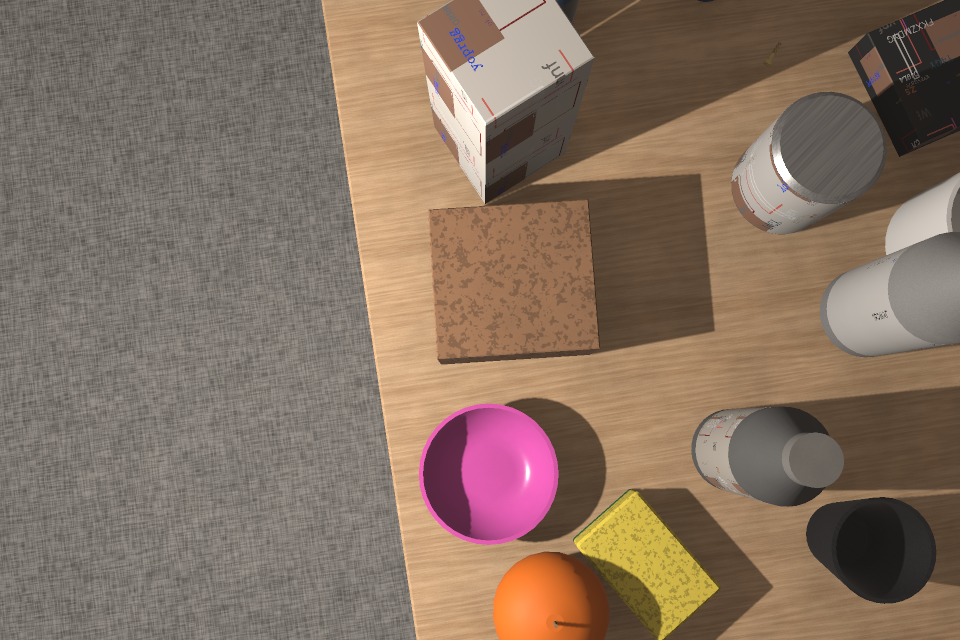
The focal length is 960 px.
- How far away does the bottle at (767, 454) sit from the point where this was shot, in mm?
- Around 555 mm.
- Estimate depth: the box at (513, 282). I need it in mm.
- Around 651 mm.
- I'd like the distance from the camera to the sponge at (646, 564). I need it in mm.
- Around 665 mm.
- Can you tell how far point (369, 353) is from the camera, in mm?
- Around 1615 mm.
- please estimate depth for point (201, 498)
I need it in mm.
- Around 1591 mm.
